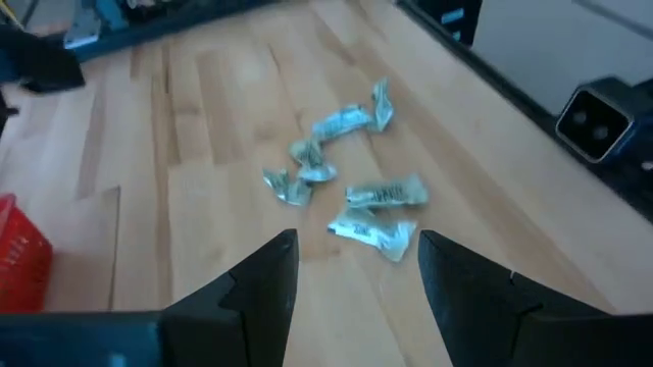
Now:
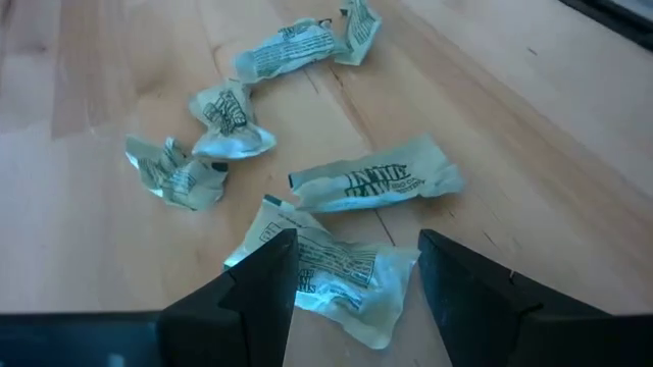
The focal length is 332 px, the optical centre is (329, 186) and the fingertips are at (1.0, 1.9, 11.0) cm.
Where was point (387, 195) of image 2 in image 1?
[391, 201]
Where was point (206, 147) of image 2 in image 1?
[302, 175]
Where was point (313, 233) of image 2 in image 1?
[365, 215]
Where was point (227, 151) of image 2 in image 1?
[313, 177]
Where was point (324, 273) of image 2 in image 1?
[374, 229]
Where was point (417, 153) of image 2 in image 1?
[408, 182]
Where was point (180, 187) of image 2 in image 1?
[293, 194]
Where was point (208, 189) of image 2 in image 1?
[306, 195]
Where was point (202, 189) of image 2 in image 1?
[303, 195]
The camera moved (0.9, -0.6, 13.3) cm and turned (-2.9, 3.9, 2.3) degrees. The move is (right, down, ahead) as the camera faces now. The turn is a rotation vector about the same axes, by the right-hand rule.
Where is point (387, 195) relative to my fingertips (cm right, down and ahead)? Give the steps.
Same point in image 1: (391, 201)
Lens distortion: small
Corrected for the turn = (391, 201) rotated by (2.9, -3.9, -2.3) degrees = (368, 182)
Parallax in x = 368 - 387 = -19 px
Pixels from centre = 368 - 329 = 39 px
Depth = (focal length * move right - pixels from centre * move ahead) / parallax = (332 * 0.9 - 39 * 13.3) / (-19) = (298.8 - 518.7) / (-19) = -219.9 / (-19) = 11.6 cm
Right of the camera = (x - centre x) * depth / focal length = (387 - 329) * 11.6 / 332 = 2.0 cm
Down from the camera = (y - centre y) * depth / focal length = (195 - 186) * 11.6 / 332 = 0.3 cm
Offset = (right, down, depth) - fingertips = (2.0, 0.3, 11.6) - (1.0, 1.9, 11.0) = (1.0, -1.6, 0.6) cm
Between the fingers? maybe
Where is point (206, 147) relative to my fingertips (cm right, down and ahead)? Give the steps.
Same point in image 1: (302, 175)
Lens distortion: small
Corrected for the turn = (302, 175) rotated by (2.9, -3.9, -2.3) degrees = (278, 160)
Parallax in x = 278 - 206 = 72 px
Pixels from centre = 278 - 329 = -51 px
Depth = (focal length * move right - pixels from centre * move ahead) / parallax = (332 * 0.9 - (-51) * 13.3) / 72 = (298.8 - (-678.3)) / 72 = 977.1 / 72 = 13.6 cm
Right of the camera = (x - centre x) * depth / focal length = (206 - 329) * 13.6 / 332 = -5.0 cm
Down from the camera = (y - centre y) * depth / focal length = (147 - 186) * 13.6 / 332 = -1.6 cm
Offset = (right, down, depth) - fingertips = (-5.0, -1.6, 13.6) - (1.0, 1.9, 11.0) = (-6.0, -3.5, 2.6) cm
Between the fingers? no
